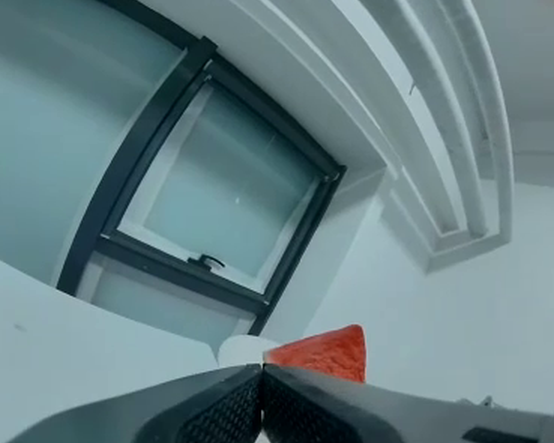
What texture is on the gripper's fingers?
A fine mesh-like grid
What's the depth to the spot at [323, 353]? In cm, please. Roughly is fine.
13 cm.
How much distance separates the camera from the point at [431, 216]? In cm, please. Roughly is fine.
149 cm.
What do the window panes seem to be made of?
They seem to be made of frosted glass.
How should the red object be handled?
Grip it gently and keep it steady, in case it is soft or easily squashed.
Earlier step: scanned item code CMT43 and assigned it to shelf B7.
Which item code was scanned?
The scanned item code was CMT43.
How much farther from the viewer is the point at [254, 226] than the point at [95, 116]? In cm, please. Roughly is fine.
43 cm.
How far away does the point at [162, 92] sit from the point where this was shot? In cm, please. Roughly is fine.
74 cm.
